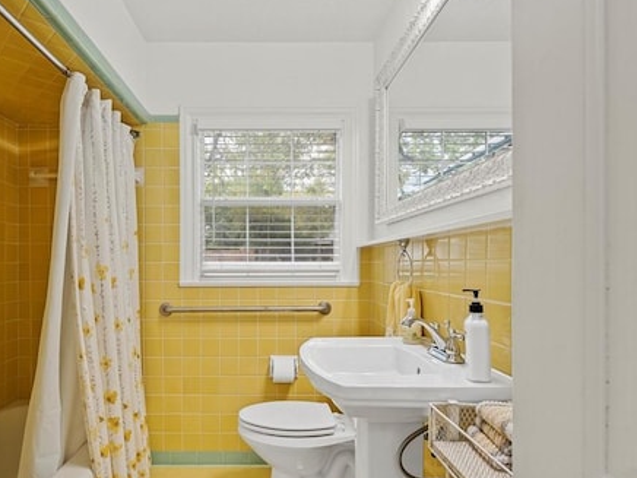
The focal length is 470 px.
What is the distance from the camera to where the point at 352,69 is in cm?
262

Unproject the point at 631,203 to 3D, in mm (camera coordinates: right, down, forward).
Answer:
(233, -25, 387)

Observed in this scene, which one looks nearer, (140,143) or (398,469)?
(398,469)

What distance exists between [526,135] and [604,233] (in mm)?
156

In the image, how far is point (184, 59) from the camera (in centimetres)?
252

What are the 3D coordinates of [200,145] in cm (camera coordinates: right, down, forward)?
(-65, -51, 254)

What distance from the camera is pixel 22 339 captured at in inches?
95.2

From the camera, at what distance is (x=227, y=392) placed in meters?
2.47

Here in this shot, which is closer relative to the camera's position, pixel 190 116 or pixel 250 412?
pixel 250 412

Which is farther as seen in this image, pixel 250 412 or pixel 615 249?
pixel 250 412

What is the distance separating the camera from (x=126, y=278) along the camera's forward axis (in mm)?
1996

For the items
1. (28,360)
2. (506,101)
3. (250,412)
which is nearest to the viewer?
(506,101)

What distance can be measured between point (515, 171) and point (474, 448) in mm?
608

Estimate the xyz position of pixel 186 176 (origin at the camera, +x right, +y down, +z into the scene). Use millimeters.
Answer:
(-720, -338, 2501)

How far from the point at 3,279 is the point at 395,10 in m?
2.35

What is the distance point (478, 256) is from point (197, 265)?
5.04 feet

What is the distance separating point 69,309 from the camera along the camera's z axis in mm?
1647

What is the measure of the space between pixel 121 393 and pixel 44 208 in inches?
49.0

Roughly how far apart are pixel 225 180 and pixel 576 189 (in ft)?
7.39

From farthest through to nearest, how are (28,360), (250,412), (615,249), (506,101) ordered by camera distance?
(28,360) → (250,412) → (506,101) → (615,249)

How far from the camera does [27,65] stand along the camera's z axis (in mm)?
1712

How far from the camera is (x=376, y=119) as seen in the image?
2.50 meters

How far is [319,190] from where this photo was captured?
2.61m
